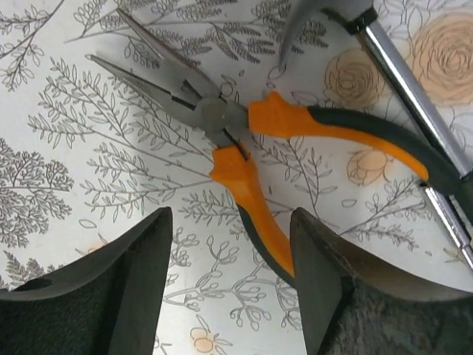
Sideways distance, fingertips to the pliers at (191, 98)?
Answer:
Probably 17 mm left.
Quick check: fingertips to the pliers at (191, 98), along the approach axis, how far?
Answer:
Approx. 48 mm.
